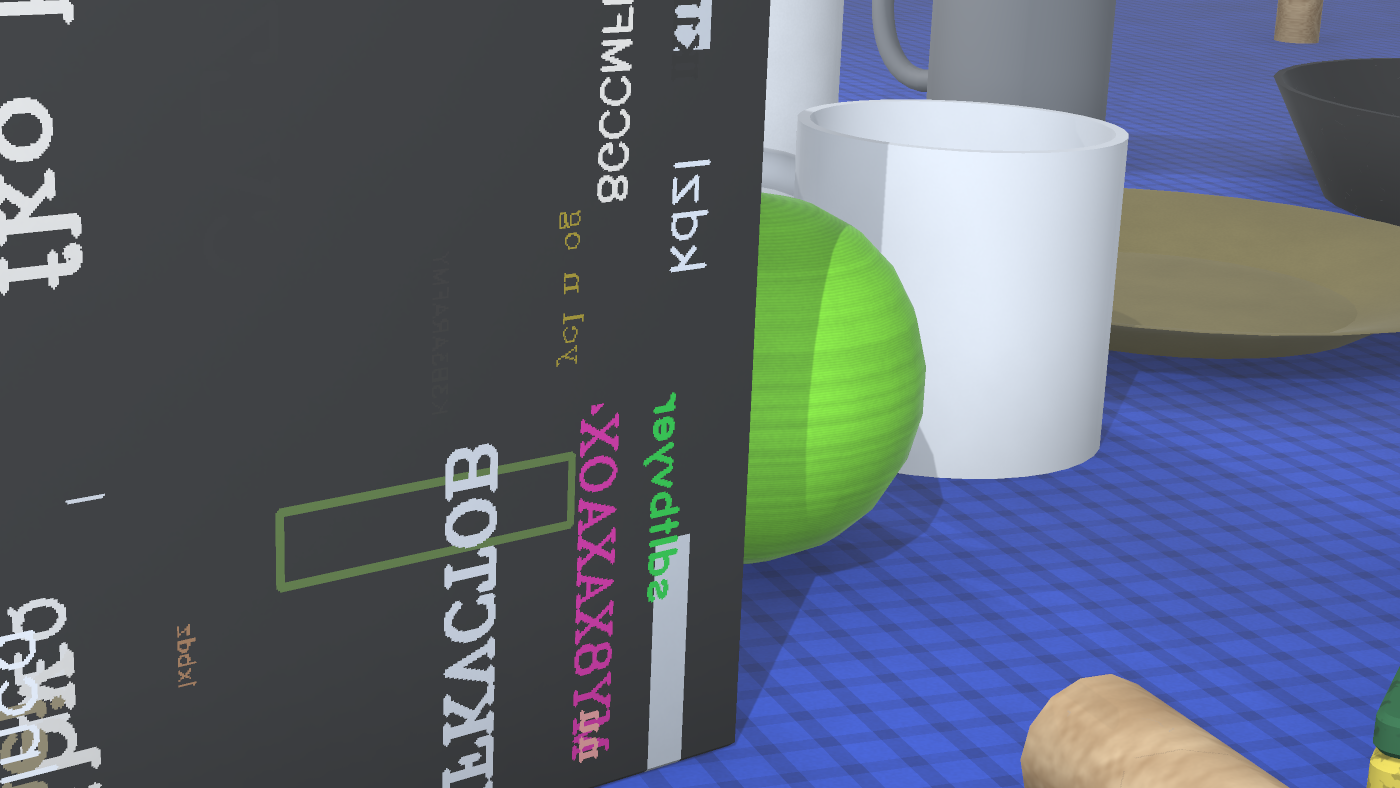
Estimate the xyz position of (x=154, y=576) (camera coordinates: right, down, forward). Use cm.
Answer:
(-7.3, 2.4, 29.8)

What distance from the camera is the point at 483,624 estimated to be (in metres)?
0.34

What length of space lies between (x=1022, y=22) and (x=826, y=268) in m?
0.52

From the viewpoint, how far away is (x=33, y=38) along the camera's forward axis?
10.62 inches

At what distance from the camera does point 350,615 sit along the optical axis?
0.32 meters

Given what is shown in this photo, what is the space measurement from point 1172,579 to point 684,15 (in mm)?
190

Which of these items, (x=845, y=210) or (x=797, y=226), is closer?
(x=797, y=226)

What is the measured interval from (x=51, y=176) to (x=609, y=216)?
87mm

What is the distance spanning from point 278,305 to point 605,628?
8.2 centimetres

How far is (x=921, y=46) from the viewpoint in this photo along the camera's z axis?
4.356ft

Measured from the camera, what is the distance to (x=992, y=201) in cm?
50.5

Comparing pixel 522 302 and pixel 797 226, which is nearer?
pixel 522 302

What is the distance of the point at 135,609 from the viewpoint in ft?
0.97

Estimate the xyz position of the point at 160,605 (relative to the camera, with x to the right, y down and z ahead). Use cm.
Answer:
(-7.2, 2.8, 30.0)

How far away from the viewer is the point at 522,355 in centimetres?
32.8

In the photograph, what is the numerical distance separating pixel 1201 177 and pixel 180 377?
700 millimetres

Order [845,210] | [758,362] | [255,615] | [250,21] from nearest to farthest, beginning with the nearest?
[250,21] → [255,615] → [758,362] → [845,210]

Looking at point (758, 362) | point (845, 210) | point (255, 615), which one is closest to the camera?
point (255, 615)

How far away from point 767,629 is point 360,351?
5.56 inches

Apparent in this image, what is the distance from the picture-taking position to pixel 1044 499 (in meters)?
0.51

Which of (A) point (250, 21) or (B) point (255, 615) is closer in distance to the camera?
(A) point (250, 21)

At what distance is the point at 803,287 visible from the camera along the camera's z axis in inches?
16.80

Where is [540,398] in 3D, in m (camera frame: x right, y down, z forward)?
(-0.024, 0.001, 0.332)
